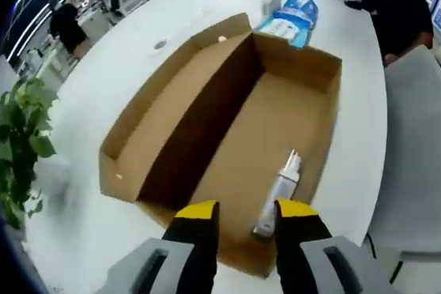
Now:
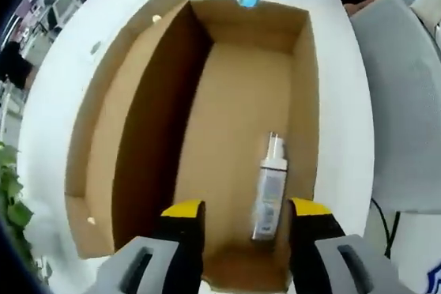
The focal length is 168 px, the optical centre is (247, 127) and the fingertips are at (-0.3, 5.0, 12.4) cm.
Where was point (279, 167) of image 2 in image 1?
[292, 178]
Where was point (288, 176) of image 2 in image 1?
[298, 187]
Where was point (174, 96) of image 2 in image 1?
[224, 104]
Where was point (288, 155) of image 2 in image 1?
[301, 171]
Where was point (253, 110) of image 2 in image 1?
[283, 130]
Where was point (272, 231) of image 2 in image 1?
[271, 229]
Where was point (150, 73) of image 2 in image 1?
[212, 84]
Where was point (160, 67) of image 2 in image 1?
[220, 81]
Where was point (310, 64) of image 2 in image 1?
[335, 104]
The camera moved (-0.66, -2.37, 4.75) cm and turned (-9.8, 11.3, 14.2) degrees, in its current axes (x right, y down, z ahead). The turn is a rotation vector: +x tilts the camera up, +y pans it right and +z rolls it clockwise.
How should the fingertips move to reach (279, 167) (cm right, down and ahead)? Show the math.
Same point in image 1: (292, 178)
Lens distortion: small
With the camera's turn undone = (292, 178) rotated by (9.8, -11.3, -14.2) degrees = (264, 139)
Disparity in y = 139 - 167 = -28 px
Pixels from centre = 139 - 127 = 12 px
Depth = (focal length * move down - pixels from centre * move ahead) / disparity = (168 * (-2.37) - 12 * 4.75) / (-28) = (-398.16 - 57) / (-28) = -455.16 / (-28) = 16.3 cm
Right of the camera: about 3.2 cm
Down from the camera: about 4.0 cm
From the fingertips = (right, down, depth) - fingertips = (3.2, 4.0, 16.3) - (-0.3, 5.0, 12.4) = (3.5, -1.0, 3.9) cm
Between the fingers? no
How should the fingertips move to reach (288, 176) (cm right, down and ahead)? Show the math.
Same point in image 1: (298, 187)
Lens distortion: small
With the camera's turn undone = (298, 187) rotated by (9.8, -11.3, -14.2) degrees = (271, 145)
Disparity in y = 145 - 176 = -31 px
Pixels from centre = 145 - 127 = 18 px
Depth = (focal length * move down - pixels from centre * move ahead) / disparity = (168 * (-2.37) - 18 * 4.75) / (-31) = (-398.16 - 85.5) / (-31) = -483.66 / (-31) = 15.6 cm
Right of the camera: about 4.1 cm
Down from the camera: about 4.8 cm
From the fingertips = (right, down, depth) - fingertips = (4.1, 4.8, 15.6) - (-0.3, 5.0, 12.4) = (4.4, -0.2, 3.2) cm
Between the fingers? no
